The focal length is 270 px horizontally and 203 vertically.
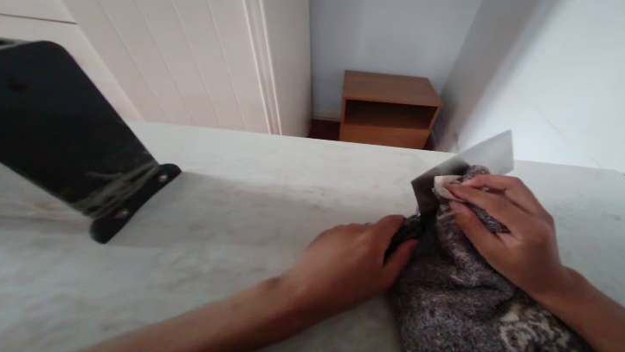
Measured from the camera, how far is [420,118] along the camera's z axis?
3.966 feet

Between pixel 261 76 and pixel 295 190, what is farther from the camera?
pixel 261 76

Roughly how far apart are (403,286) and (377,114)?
1135 millimetres

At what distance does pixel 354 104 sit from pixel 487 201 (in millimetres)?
1129

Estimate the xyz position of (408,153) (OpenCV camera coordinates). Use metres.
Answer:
(0.157, -0.046, 0.425)

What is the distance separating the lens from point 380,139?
4.432 feet

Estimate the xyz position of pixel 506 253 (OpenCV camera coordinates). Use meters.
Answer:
(0.156, 0.086, 0.200)

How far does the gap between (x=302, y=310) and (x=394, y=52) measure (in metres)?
1.568

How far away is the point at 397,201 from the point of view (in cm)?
35.4

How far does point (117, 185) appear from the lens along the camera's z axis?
0.331 metres

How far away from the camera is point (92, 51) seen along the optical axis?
0.908 m

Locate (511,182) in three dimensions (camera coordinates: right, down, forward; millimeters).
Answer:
(169, 10, 202)

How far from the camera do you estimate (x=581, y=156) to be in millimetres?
479

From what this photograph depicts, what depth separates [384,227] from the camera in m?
0.246

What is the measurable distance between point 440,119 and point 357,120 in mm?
519

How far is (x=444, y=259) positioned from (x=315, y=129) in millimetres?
1816

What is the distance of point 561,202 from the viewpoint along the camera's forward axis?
32.9cm

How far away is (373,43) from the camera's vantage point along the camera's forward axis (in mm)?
1326

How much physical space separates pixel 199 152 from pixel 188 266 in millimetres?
207
